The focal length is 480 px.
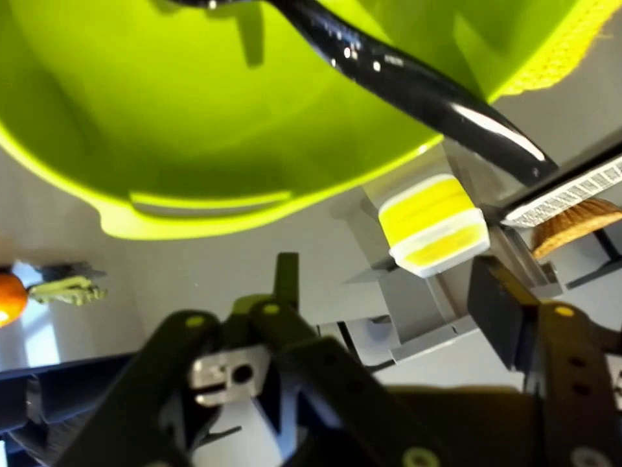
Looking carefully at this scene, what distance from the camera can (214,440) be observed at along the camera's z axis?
12.003ft

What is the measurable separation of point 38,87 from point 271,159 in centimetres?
10.3

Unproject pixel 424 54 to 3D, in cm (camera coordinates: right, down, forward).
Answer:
(5.2, -8.3, 22.2)

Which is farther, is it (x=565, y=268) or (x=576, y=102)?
(x=565, y=268)

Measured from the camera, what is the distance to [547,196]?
767 mm

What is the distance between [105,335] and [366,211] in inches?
14.87

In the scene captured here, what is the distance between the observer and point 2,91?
0.493 feet

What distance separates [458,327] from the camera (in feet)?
2.554

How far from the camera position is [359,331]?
332.2cm

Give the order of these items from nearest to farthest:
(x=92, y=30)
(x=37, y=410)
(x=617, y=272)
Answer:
(x=92, y=30) → (x=37, y=410) → (x=617, y=272)

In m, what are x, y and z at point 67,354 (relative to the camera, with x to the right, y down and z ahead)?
(-0.330, 0.164, 0.638)

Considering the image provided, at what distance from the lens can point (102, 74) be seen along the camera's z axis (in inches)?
7.65

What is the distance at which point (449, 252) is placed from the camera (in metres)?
0.621

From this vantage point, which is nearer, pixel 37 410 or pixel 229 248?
pixel 229 248

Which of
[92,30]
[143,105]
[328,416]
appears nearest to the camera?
[328,416]

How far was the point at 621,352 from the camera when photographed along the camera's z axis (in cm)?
11.7

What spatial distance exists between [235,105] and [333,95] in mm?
49

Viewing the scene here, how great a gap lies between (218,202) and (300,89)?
0.070m

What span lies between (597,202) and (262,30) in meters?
0.924

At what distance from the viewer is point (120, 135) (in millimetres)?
203

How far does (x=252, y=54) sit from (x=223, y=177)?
0.197 ft

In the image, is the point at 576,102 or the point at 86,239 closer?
the point at 86,239

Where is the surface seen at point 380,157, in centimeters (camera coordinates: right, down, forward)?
(3.3, -3.6, 22.8)
